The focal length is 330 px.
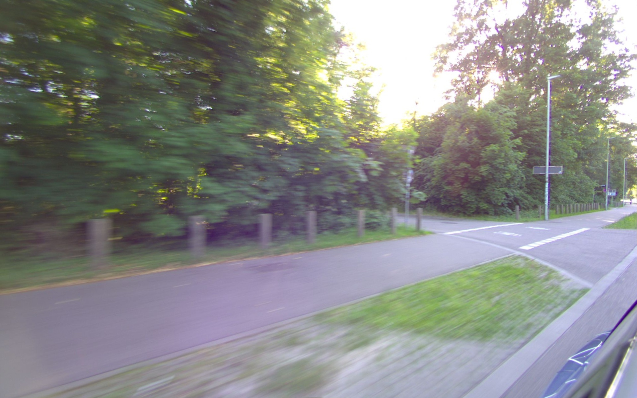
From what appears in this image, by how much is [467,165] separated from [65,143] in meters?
19.0

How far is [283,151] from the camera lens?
8300 mm

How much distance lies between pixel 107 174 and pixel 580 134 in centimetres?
3338

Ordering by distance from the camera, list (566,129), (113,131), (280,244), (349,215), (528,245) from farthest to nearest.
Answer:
(566,129), (349,215), (528,245), (280,244), (113,131)

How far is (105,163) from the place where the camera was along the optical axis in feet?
18.0

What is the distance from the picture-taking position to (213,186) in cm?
661

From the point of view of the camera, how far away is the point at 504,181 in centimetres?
2014

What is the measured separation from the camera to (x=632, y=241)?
36.7 feet

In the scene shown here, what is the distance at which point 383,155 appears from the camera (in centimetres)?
1253

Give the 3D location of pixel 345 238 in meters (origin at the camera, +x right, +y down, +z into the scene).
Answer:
(0.88, 1.16, 9.26)

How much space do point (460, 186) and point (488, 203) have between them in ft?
7.23

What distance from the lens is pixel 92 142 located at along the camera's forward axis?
232 inches

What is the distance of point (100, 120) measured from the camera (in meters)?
6.21

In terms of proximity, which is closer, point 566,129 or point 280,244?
point 280,244

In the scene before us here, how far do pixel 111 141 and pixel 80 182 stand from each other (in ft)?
2.91

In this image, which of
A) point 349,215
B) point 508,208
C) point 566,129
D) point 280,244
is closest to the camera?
point 280,244

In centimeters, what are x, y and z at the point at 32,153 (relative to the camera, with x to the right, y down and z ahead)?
(-544, -78, 635)

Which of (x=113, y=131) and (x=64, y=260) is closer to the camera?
(x=64, y=260)

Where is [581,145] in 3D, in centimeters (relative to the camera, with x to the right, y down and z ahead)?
(2198, -395, 2710)

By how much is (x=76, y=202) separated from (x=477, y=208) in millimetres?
20130

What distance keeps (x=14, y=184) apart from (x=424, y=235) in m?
10.2

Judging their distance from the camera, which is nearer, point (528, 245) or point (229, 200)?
point (229, 200)

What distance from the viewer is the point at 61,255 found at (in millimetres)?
5969
